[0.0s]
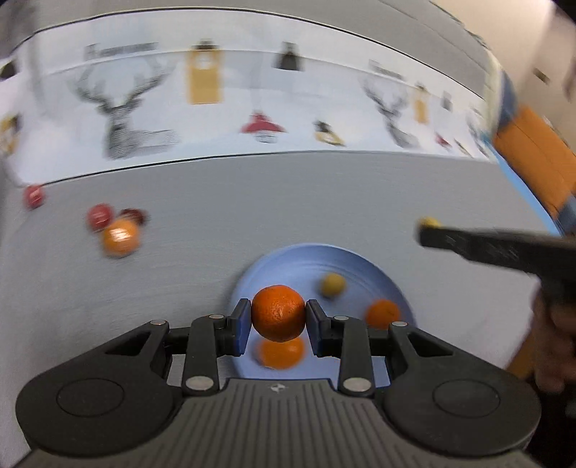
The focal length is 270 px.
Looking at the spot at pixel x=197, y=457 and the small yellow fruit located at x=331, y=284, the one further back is the small yellow fruit located at x=331, y=284.
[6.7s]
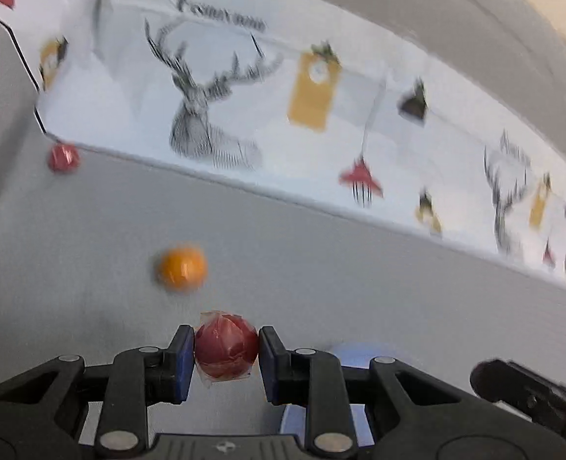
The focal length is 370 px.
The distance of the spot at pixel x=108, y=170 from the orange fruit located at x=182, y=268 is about 0.158 m.
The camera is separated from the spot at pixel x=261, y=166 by 0.469 m.
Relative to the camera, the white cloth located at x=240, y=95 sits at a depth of 0.474 m.
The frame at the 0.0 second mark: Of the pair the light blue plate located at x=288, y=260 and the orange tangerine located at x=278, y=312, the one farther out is the light blue plate.
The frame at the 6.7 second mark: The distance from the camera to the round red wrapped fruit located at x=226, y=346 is 0.133 m.
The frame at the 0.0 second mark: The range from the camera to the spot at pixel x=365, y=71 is 0.531 m.
